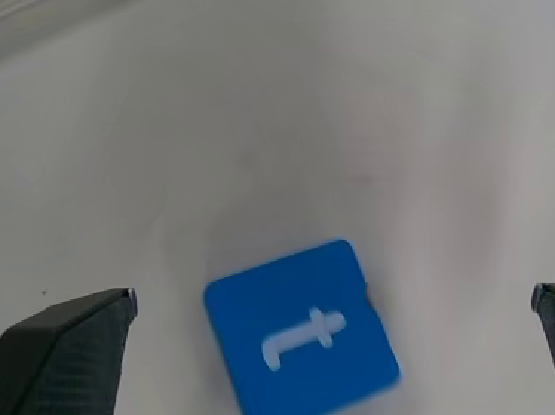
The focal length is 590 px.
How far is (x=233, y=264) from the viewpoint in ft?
0.432

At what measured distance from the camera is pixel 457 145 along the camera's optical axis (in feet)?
0.489

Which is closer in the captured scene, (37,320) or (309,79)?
(37,320)

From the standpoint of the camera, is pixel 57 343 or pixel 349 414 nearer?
pixel 57 343

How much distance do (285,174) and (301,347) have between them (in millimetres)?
43

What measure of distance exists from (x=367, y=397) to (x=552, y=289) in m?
0.044

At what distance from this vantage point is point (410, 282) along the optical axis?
0.135 m

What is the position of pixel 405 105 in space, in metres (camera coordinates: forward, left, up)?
(0.151, -0.033, 0.026)

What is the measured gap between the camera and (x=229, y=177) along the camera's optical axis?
0.457ft

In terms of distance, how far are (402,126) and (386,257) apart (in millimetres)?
35

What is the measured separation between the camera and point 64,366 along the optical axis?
0.242 feet

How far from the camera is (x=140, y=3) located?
0.485 ft

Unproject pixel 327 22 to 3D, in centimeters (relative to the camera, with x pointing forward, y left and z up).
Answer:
(15.6, -1.3, 4.8)

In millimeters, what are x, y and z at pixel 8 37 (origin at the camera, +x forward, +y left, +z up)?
(141, 62, 39)

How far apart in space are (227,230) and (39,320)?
60 millimetres

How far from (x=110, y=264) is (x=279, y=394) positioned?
4.7 cm

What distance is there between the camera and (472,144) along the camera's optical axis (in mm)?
150

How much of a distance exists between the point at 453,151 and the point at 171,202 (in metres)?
0.071

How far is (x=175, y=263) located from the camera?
131 mm

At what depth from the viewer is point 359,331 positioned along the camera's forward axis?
0.122 meters

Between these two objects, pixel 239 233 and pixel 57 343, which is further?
pixel 239 233
